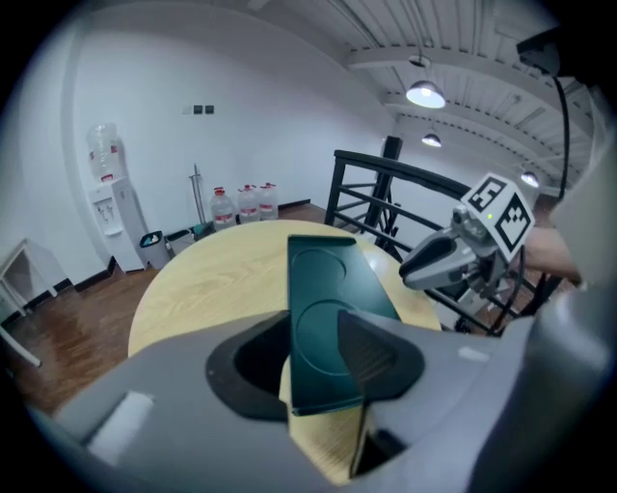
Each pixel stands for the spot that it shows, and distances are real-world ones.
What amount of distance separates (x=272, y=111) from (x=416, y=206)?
459.7 cm

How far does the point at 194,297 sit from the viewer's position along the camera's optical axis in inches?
8.38

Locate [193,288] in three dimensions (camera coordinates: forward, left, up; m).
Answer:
(0.226, 0.217, -0.085)

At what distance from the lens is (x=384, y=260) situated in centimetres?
37.7

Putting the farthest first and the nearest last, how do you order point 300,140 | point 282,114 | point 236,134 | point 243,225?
point 300,140
point 282,114
point 236,134
point 243,225

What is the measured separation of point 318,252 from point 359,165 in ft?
2.36

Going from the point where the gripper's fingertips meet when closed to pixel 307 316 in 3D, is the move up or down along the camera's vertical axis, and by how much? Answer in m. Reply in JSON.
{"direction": "down", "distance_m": 0.028}

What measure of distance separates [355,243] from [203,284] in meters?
0.31

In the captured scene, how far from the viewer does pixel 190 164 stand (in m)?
1.09

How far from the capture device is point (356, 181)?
11.583ft

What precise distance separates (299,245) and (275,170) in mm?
1945

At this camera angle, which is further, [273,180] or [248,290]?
[273,180]

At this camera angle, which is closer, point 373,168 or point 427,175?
point 427,175

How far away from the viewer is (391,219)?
2865 millimetres

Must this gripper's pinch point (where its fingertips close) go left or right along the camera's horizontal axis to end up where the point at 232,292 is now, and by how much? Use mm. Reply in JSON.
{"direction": "left", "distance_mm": 145}

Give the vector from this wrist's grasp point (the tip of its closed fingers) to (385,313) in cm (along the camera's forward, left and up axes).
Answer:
(4.8, -8.8, -3.4)

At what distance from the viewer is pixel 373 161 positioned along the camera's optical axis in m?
0.66

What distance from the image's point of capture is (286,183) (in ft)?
6.90

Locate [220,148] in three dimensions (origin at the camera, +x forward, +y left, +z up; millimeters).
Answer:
(1228, 922, 1000)

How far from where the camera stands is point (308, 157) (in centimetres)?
212.7

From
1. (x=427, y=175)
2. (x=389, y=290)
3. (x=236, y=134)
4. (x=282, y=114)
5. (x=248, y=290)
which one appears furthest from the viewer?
(x=282, y=114)

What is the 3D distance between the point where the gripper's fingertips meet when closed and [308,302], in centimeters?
5.9

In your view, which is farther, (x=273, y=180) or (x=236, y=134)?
(x=273, y=180)

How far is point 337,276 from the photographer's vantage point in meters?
0.20

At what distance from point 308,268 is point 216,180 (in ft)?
5.60

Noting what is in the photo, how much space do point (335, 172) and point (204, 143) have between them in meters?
1.34

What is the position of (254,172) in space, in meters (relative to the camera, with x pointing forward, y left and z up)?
(1.663, 0.667, 0.893)
